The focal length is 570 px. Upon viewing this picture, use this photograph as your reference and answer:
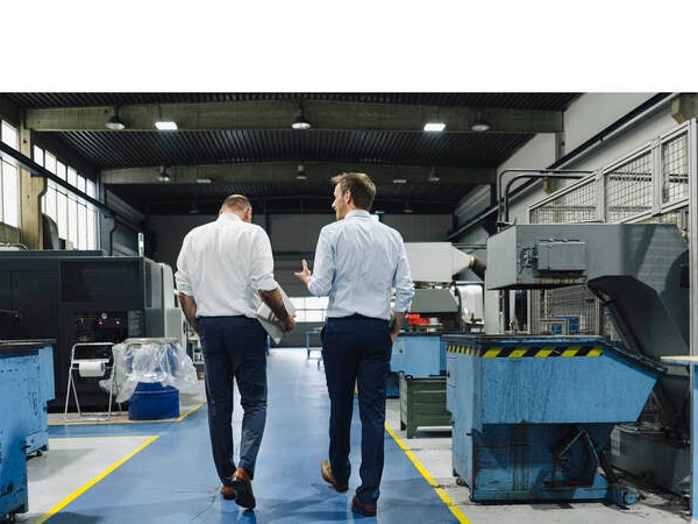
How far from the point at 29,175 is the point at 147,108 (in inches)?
110

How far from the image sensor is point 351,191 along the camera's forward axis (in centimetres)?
307

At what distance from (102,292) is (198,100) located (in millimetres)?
5734

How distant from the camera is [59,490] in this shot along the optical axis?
3.47 m

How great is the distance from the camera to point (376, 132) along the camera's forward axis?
1271 centimetres

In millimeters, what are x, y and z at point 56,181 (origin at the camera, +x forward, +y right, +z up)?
(11944, -6151, 1700)

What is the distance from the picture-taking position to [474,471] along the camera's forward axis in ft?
10.3

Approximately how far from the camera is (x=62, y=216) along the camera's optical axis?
1371cm

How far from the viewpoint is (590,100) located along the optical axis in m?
10.2

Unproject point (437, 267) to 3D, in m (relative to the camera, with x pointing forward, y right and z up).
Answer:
(6.64, 1.04, -0.06)

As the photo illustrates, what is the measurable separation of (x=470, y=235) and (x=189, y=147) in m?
9.80

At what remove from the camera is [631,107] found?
8.69m

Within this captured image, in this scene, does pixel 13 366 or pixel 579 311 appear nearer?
pixel 13 366

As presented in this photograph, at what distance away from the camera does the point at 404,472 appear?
12.5 ft

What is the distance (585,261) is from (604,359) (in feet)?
1.78

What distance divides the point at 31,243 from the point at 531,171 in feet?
34.1

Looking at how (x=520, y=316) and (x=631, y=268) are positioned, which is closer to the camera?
(x=631, y=268)

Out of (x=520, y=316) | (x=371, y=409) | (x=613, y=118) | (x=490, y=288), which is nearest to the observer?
(x=371, y=409)

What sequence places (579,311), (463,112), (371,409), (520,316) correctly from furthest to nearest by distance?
1. (463,112)
2. (520,316)
3. (579,311)
4. (371,409)

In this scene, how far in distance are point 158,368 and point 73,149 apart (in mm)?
10197

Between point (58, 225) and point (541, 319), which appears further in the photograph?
point (58, 225)

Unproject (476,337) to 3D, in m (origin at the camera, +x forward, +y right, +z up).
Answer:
(3.10, 0.69, -0.41)

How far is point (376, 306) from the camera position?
9.42 ft
